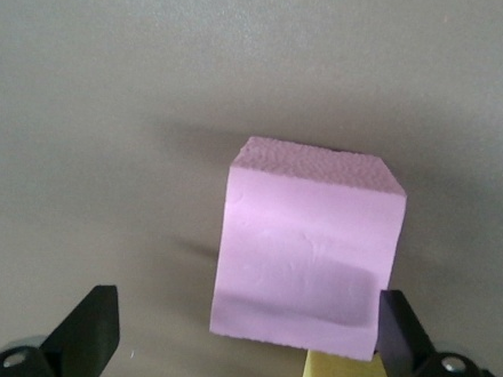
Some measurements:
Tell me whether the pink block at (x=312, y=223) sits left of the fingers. no
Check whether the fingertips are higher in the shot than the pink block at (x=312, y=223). no
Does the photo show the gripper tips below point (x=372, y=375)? no
